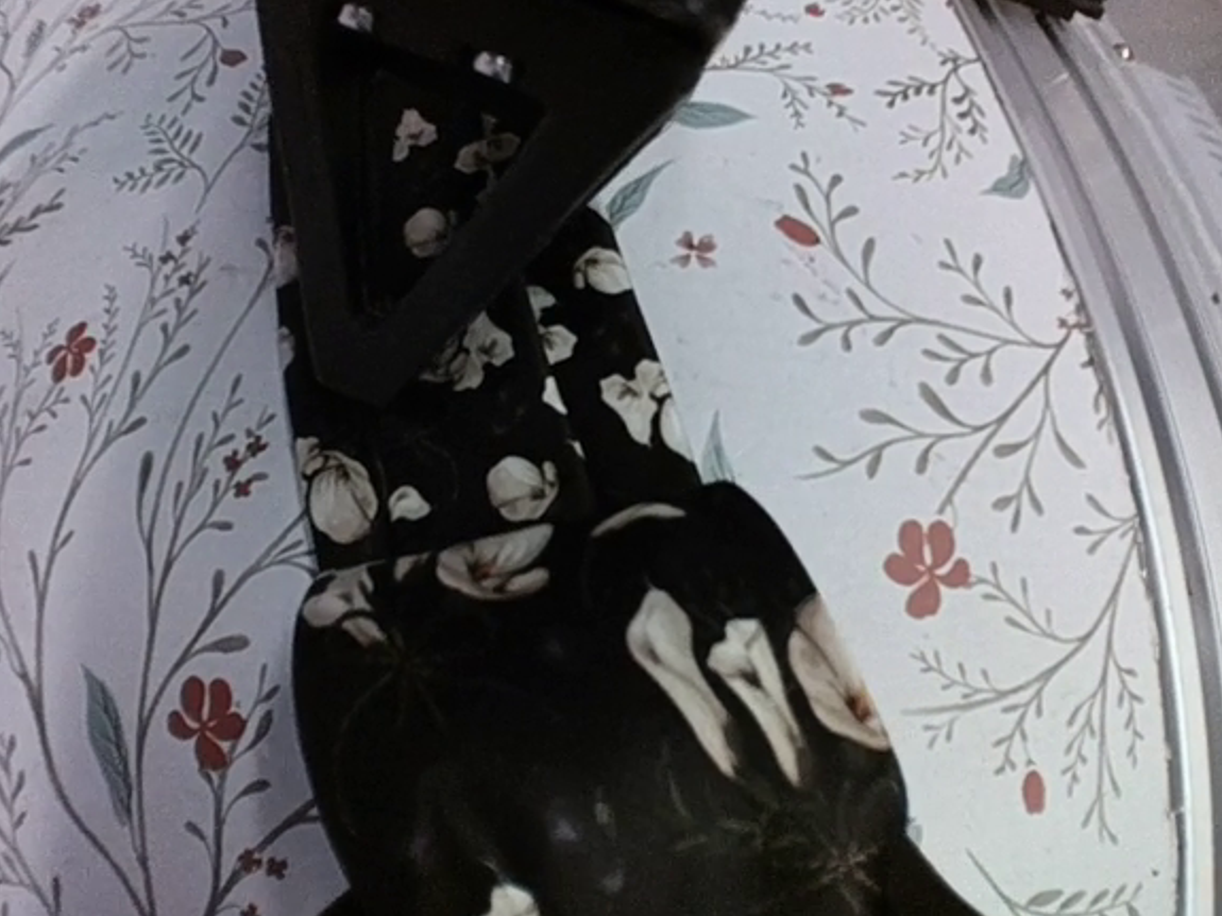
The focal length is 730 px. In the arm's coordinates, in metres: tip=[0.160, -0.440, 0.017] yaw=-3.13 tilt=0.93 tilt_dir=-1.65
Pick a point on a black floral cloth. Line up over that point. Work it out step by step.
Black floral cloth: at (587, 717)
Spot straight below the gripper: (652, 781)
Gap right in the picture ≈ -0.010 m
Gap up in the picture ≈ 0.007 m
Picture right, in the arm's axes = (cos(yaw), sin(yaw)) = (cos(-3.13), sin(-3.13)) = (-1.000, -0.012)
Picture up, in the arm's axes = (-sin(yaw), cos(yaw)) = (0.012, -1.000)
Move = gap right × picture right + gap up × picture up = -0.010 × (-1.000, -0.012) + 0.007 × (0.012, -1.000) = (0.010, -0.007) m
Target = tip + move = (0.160, -0.440) + (0.010, -0.007) = (0.170, -0.447) m
Length of the move = √(0.010² + (-0.007)²) = 0.012 m
Lined up before the move (within 0.02 m)? 0.012 < 0.02, so yes
